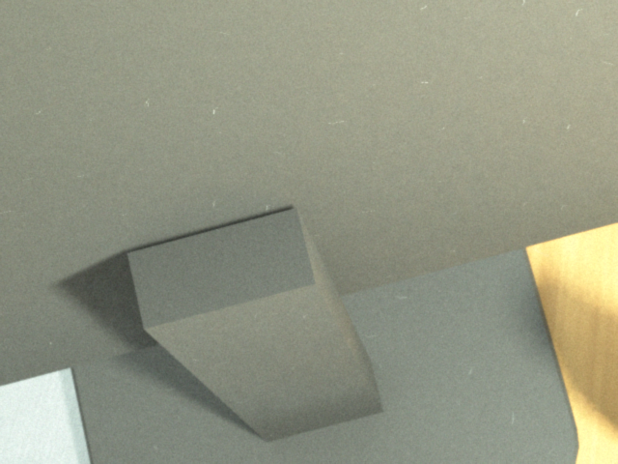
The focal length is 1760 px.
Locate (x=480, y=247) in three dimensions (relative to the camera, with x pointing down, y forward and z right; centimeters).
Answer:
(0.6, 66.1, 6.4)

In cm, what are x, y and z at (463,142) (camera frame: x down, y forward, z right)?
(-2.7, 53.0, 4.7)

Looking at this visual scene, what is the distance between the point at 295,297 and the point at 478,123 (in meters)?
0.083

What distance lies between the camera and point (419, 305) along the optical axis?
81.1 cm

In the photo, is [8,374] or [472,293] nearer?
[8,374]

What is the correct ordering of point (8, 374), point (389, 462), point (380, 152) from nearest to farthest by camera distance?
point (380, 152)
point (8, 374)
point (389, 462)

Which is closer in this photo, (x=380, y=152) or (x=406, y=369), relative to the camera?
(x=380, y=152)

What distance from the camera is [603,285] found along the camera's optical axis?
81.5cm

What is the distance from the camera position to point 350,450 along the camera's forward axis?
79.9cm

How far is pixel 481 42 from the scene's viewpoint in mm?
451

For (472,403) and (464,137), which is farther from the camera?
(472,403)

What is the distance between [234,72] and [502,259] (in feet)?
1.312

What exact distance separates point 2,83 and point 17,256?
13.7cm

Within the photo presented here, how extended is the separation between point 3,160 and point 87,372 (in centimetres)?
38.2

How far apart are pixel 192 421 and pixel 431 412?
110 millimetres

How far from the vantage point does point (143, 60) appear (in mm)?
409

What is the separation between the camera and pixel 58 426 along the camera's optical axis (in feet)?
2.716

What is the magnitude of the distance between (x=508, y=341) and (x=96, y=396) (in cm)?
19.2

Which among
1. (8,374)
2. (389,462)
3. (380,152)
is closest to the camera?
(380,152)

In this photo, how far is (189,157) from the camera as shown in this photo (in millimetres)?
482

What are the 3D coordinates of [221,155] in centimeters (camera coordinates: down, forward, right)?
(-2.1, 48.7, -2.4)

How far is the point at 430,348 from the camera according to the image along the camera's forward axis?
80.6 cm

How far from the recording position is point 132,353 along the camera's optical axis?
2.696 feet
